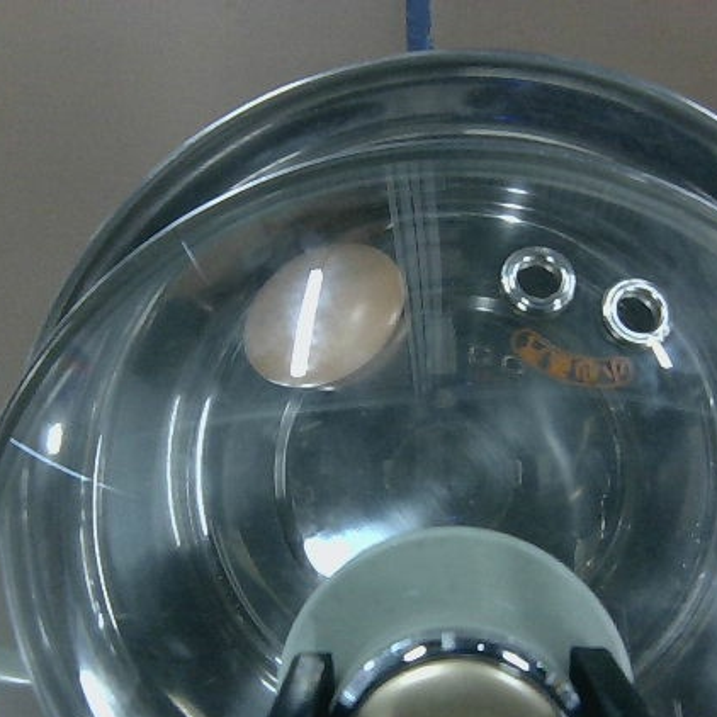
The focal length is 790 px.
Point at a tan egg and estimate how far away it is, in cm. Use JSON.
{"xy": [327, 313], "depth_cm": 25.1}
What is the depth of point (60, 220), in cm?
34.0
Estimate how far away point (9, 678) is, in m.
0.205
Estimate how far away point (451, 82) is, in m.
0.199
